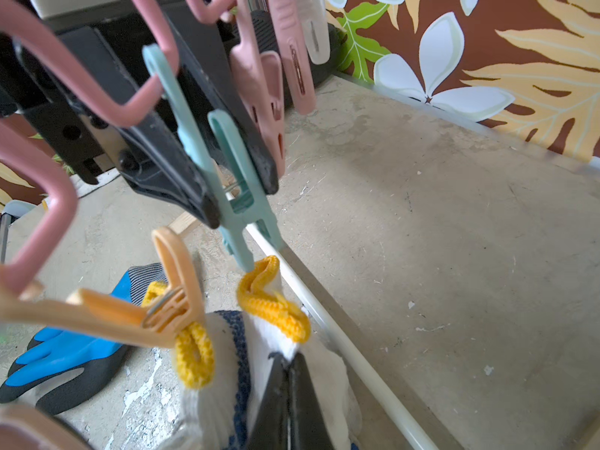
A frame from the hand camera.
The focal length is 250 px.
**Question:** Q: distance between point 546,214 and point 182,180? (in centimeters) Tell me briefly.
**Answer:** distance from point 546,214 to point 182,180 is roughly 35.1 centimeters

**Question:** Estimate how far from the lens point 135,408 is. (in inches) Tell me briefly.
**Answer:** Relative to the camera, point 135,408 sits at a depth of 10.1 inches.

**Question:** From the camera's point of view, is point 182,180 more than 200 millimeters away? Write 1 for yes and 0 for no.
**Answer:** 0

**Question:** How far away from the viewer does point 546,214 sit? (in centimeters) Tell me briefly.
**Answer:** Point 546,214 lies at roughly 27.4 centimeters from the camera.

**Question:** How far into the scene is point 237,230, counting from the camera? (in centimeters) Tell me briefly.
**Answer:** Point 237,230 is at a depth of 9.4 centimeters.

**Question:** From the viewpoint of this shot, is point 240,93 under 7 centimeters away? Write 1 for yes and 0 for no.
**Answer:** 0

